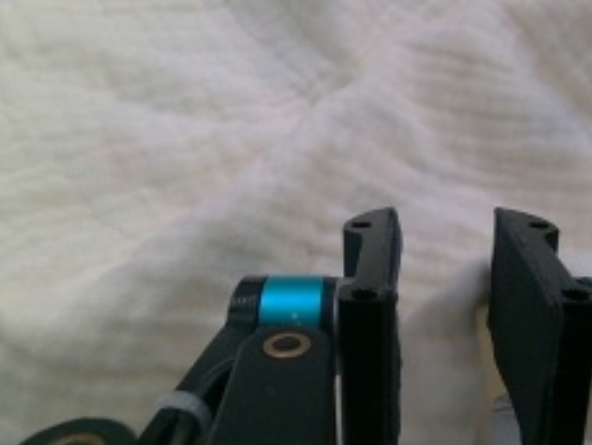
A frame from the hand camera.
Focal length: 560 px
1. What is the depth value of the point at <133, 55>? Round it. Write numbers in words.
Seven inches
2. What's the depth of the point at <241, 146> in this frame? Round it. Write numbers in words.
Seven inches
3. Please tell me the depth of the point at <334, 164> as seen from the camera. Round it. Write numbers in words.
Six inches
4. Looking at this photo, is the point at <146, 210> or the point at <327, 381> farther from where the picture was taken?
The point at <146, 210>
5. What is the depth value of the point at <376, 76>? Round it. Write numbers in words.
Six inches
